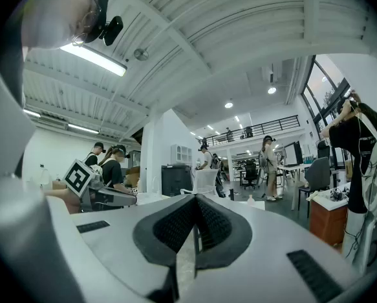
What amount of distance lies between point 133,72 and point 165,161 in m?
2.749

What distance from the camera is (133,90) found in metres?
1.898

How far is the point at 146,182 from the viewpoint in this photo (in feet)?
6.755

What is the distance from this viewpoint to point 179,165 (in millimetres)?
2056

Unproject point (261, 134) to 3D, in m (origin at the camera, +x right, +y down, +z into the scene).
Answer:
(5.149, -1.208, 5.811)

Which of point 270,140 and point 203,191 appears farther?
point 270,140

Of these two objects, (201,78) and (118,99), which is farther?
(118,99)

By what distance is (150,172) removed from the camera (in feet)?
6.655

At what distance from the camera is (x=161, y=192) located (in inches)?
81.81

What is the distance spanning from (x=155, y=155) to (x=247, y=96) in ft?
23.004

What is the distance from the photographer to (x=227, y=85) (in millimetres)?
4950

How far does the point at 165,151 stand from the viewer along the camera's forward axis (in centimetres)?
351.2

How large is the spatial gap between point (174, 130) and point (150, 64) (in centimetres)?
287.5

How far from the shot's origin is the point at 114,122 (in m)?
3.175

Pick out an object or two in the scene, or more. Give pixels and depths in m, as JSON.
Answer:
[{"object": "dark bottle", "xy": [231, 194], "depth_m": 1.030}]

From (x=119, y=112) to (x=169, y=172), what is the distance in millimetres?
2513

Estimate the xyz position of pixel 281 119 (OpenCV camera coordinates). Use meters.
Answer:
(6.055, -2.037, 4.639)

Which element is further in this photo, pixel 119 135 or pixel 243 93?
pixel 243 93
